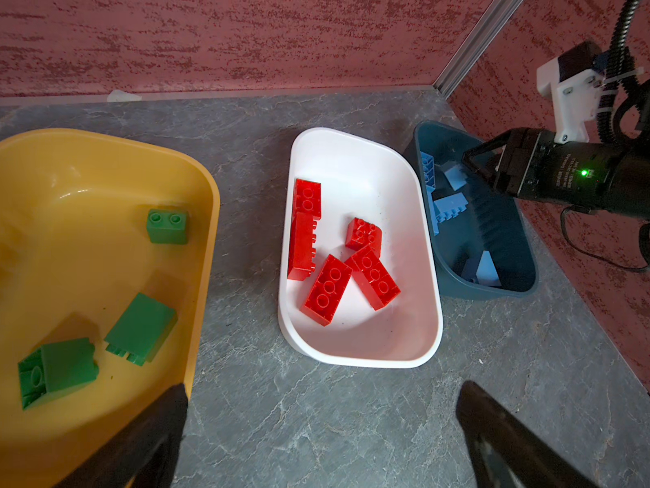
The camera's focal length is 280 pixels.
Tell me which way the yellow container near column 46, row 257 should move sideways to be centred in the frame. right
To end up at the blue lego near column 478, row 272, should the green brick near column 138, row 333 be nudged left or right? right
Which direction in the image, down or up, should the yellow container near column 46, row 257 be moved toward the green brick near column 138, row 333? down
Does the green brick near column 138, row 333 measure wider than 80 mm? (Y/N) N.
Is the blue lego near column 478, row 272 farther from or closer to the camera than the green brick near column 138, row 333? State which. farther
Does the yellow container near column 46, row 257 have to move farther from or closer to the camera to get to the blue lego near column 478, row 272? farther
